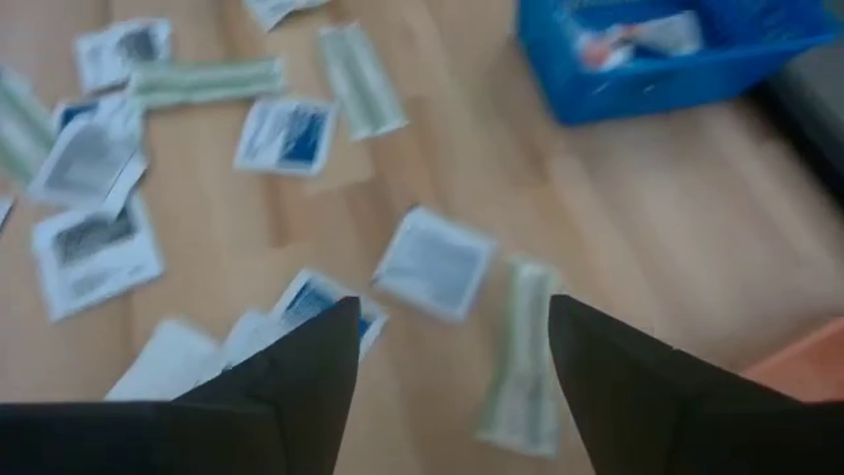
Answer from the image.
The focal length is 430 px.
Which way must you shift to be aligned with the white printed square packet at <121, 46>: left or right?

Looks like left.

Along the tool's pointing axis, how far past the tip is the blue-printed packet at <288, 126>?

About 16.2cm.

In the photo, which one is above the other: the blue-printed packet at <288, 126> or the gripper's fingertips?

The blue-printed packet at <288, 126> appears above the gripper's fingertips in the photo.

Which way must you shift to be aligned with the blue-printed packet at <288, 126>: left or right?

The blue-printed packet at <288, 126>? left.

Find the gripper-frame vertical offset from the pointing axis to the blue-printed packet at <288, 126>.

Shift 3.0cm up to line up.

